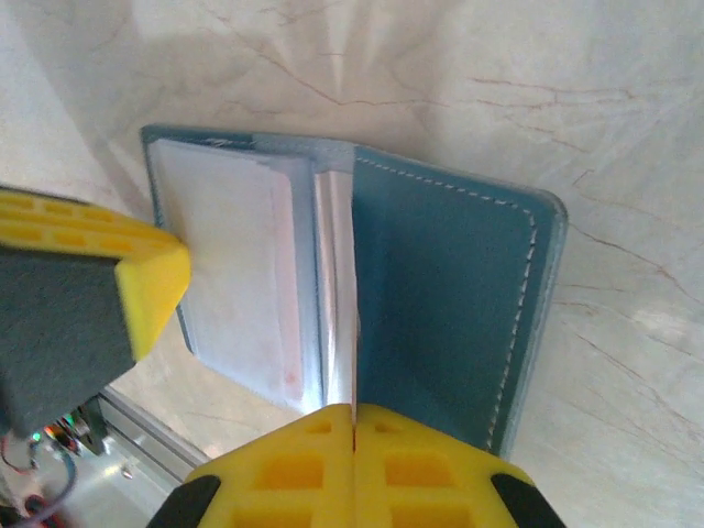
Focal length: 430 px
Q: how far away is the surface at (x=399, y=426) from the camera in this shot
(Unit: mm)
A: About 79 mm.
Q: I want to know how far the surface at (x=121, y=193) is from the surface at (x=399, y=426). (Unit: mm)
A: I'd say 169 mm.
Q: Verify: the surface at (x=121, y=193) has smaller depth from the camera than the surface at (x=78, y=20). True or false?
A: false
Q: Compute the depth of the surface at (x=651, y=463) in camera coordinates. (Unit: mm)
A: The surface at (x=651, y=463) sits about 107 mm away.
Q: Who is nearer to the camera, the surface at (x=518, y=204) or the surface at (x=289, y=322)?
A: Going with the surface at (x=518, y=204).
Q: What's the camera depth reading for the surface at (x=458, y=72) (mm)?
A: About 96 mm.
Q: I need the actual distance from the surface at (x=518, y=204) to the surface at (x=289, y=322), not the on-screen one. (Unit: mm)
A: Close to 82 mm.
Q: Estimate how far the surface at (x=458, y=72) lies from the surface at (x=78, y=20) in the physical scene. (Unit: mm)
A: Around 150 mm.
